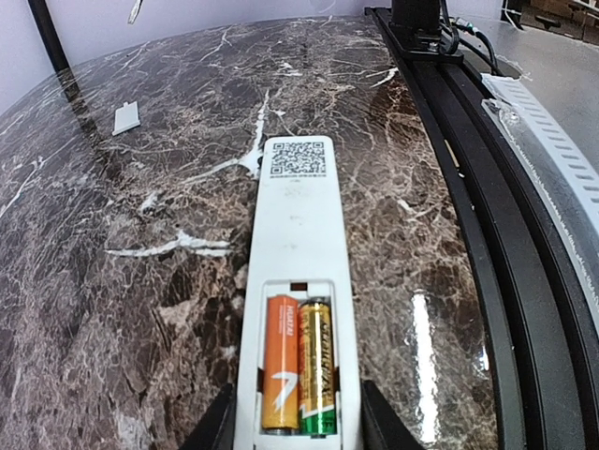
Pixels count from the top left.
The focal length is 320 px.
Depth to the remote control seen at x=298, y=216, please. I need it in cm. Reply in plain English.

The remote control seen at x=298, y=216 has a depth from the camera of 12.6 centimeters.

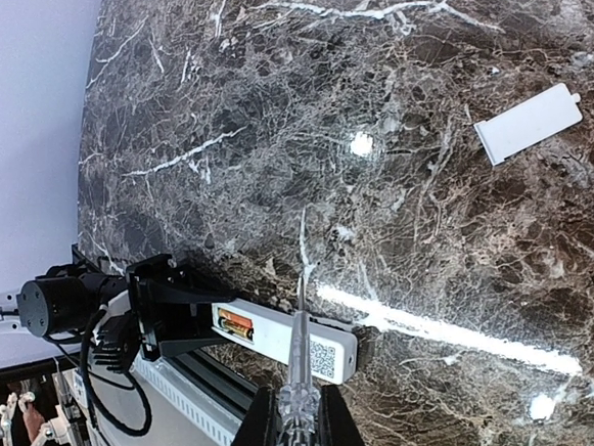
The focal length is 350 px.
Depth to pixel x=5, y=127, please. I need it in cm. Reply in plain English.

Pixel x=5, y=127 has a depth from the camera of 52.7 centimeters.

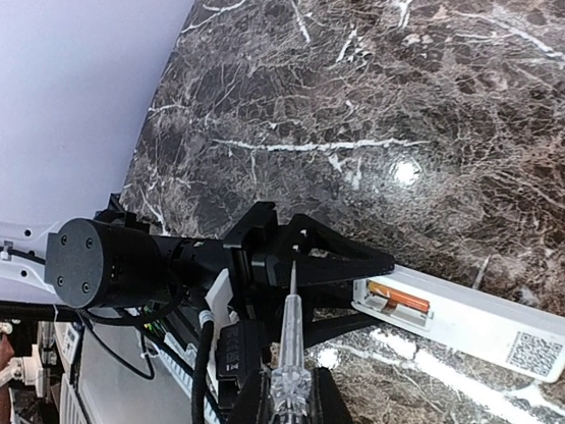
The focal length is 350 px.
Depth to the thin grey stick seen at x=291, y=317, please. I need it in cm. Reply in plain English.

The thin grey stick seen at x=291, y=317 has a depth from the camera of 11.9 centimeters.

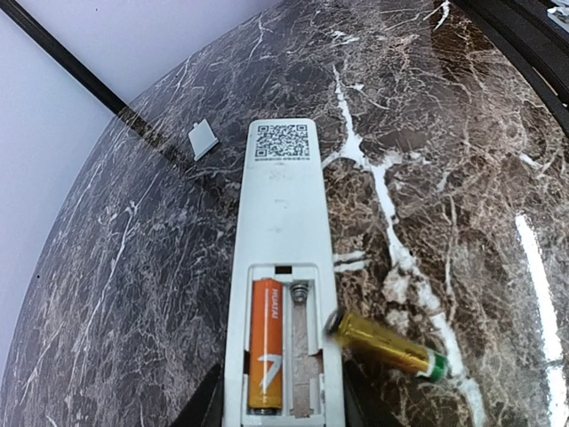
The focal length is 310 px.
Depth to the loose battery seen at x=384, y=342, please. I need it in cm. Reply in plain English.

The loose battery seen at x=384, y=342 has a depth from the camera of 8.1 centimeters.

